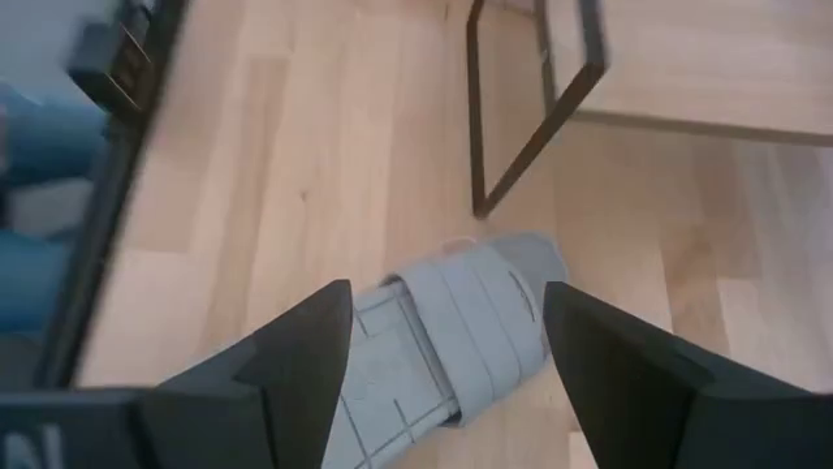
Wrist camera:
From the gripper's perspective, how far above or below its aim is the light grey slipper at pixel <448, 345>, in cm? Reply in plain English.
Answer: In the tool frame, the up-or-down offset from the tool line to the light grey slipper at pixel <448, 345> is 9.2cm down.
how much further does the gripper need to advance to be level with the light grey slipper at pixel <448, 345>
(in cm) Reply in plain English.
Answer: The along-axis distance from the fingertips to the light grey slipper at pixel <448, 345> works out to 11.2cm.
